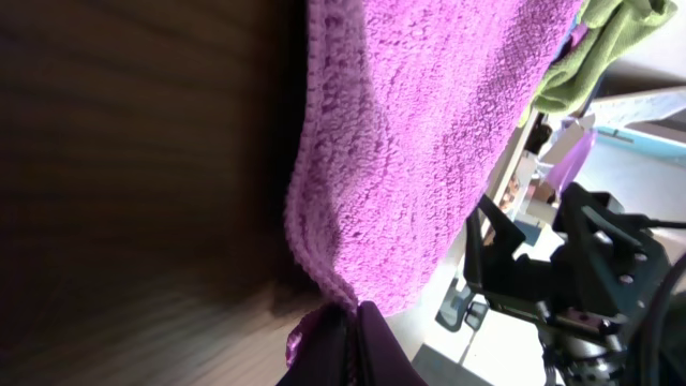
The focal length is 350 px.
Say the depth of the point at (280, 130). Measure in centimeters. ~7.5 centimeters.
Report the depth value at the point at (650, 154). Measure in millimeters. ~2450 millimeters.
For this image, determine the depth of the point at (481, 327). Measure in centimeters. ~320.5 centimeters.
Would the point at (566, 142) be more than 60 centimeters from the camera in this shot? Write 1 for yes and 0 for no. 1
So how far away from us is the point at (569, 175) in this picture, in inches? ~57.5 inches.
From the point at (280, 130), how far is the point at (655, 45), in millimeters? ~1155 millimeters.
